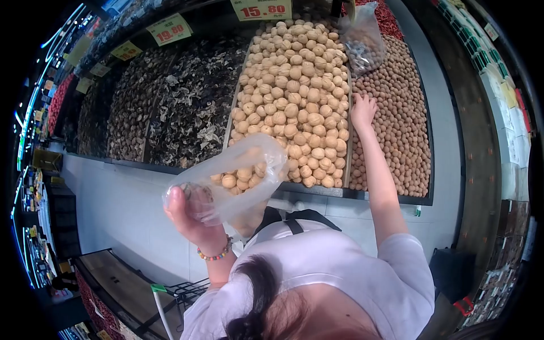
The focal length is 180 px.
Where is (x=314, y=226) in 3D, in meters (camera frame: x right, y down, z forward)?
(0.112, 0.142, 0.466)

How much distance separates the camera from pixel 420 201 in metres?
0.47

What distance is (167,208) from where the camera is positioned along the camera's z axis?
179mm

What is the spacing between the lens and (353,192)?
512 millimetres

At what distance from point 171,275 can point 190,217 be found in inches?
68.64

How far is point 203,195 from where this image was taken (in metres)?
0.21

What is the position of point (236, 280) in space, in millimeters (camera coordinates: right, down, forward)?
(-56, 153, 219)

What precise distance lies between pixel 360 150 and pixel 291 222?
0.30 m

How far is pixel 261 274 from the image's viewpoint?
0.19m

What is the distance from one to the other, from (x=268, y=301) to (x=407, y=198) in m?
0.58

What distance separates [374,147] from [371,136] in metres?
0.03

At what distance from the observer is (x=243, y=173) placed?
1.292 feet

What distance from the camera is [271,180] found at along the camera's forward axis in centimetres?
33.2

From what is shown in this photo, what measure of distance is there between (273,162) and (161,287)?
74.4 cm

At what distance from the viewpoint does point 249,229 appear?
398mm

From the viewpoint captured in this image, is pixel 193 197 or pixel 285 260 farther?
pixel 285 260

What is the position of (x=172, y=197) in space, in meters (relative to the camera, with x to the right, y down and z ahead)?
(-0.116, 0.025, 0.172)

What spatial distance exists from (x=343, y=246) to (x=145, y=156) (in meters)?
0.80

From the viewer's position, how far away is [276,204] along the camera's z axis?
1.37m
